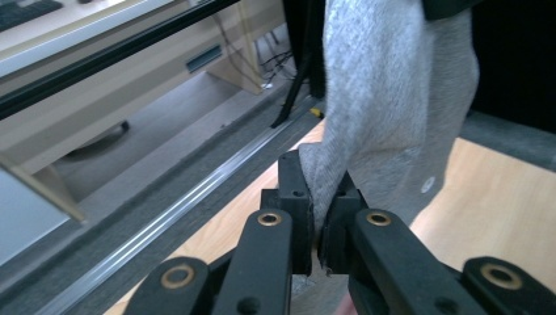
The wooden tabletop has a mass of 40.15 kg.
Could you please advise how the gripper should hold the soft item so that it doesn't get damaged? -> Pinch it gently, without yanking.
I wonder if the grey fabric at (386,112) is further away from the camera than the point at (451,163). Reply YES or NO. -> NO
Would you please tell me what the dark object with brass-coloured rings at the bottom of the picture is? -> It is the black gripper, with its jointed fingers.
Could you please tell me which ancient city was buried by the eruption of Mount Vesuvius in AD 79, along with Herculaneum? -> The ancient city was Pompeii.
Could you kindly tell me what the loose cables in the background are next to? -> The leg of a desk.
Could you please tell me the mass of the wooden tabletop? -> 40.15 kg
